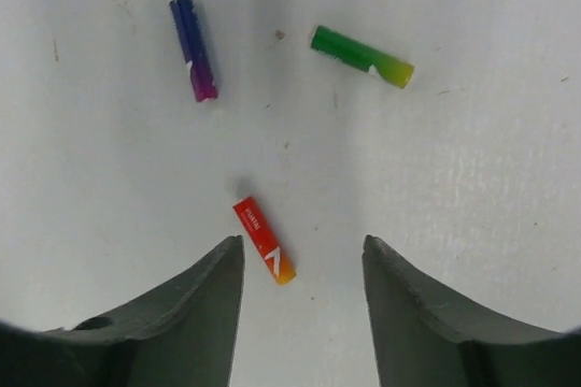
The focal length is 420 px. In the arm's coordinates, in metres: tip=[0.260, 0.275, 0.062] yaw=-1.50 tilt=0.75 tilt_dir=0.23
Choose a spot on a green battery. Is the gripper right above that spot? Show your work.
Green battery: pixel (328, 41)
Spot straight below the gripper: (318, 221)
Gap right in the image ≈ 0.007 m
Gap up in the image ≈ 0.078 m
Image right, in the arm's axes = (cos(yaw), sin(yaw)) = (cos(-1.50), sin(-1.50)) = (0.071, -0.997)
Image up, in the arm's axes = (-sin(yaw), cos(yaw)) = (0.997, 0.071)
Move = gap right × image right + gap up × image up = 0.007 × (0.071, -0.997) + 0.078 × (0.997, 0.071) = (0.078, -0.001) m
Goal = tip + move = (0.260, 0.275) + (0.078, -0.001) = (0.338, 0.274) m
Distance to move = √(0.078² + (-0.001)²) = 0.078 m
Lined up (within 0.02 m)? 0.078 ≥ 0.02, so no
